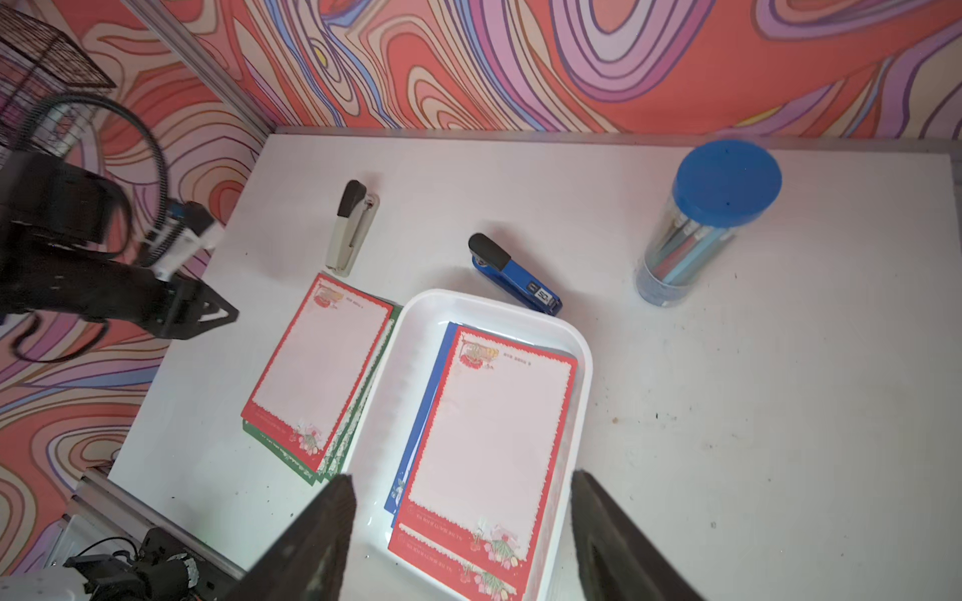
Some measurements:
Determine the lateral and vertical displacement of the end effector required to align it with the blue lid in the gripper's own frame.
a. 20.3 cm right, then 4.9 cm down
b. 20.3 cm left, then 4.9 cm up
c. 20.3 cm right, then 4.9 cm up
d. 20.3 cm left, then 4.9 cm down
c. 20.3 cm right, then 4.9 cm up
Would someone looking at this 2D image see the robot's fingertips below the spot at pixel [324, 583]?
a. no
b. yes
a. no
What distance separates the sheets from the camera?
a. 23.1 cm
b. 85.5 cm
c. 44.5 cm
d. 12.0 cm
c. 44.5 cm
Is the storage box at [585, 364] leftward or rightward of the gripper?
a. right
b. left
a. right
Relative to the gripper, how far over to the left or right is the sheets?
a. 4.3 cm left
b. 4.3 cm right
b. 4.3 cm right
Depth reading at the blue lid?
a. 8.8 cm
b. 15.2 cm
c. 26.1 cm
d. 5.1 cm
c. 26.1 cm
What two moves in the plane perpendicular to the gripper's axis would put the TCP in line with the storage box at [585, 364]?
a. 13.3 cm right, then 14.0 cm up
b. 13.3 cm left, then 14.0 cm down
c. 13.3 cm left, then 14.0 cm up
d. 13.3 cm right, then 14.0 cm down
d. 13.3 cm right, then 14.0 cm down
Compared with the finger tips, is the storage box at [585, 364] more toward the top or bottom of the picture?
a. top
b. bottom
a. top
